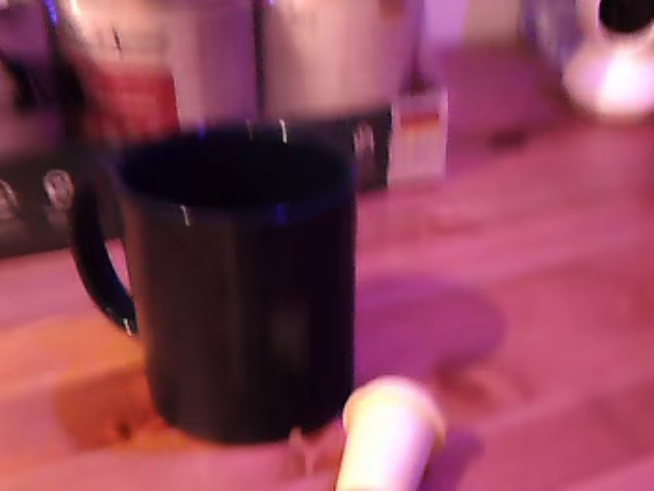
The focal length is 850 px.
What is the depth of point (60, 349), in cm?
35.5
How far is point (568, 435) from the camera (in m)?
0.332
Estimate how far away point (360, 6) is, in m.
0.434
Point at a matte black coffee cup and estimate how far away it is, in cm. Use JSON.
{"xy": [220, 349], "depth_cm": 28.9}
